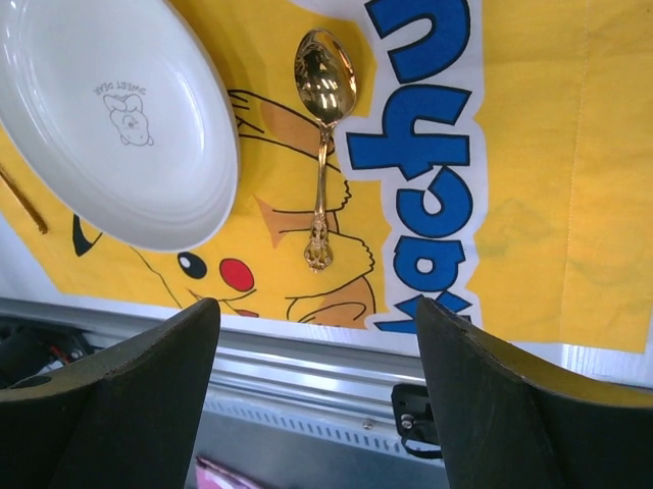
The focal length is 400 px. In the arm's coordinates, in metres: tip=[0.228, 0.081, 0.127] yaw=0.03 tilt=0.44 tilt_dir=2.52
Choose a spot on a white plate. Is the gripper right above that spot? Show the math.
White plate: at (116, 112)
Where the gripper would land: (385, 180)
Gap right in the picture: about -0.192 m
Gap up in the picture: about 0.019 m
Picture right, in the arm's axes = (cos(yaw), sin(yaw)) = (cos(0.03), sin(0.03)) = (1.000, 0.030)
Picture up, in the arm's axes = (-sin(yaw), cos(yaw)) = (-0.030, 1.000)
Move = gap right * picture right + gap up * picture up = -0.192 * (1.000, 0.030) + 0.019 * (-0.030, 1.000) = (-0.193, 0.013) m
Goal = tip + move = (0.228, 0.081) + (-0.193, 0.013) = (0.035, 0.094) m
Length of the move = sqrt((-0.193)^2 + 0.013^2) = 0.193 m
Lined up (within 0.02 m)? 0.193 >= 0.02, so no
